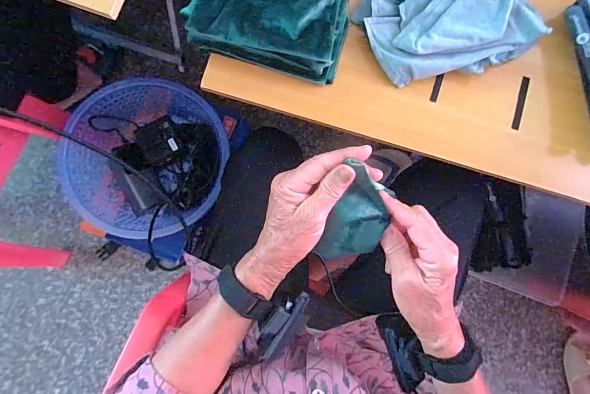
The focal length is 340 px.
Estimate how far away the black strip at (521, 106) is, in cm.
46.3
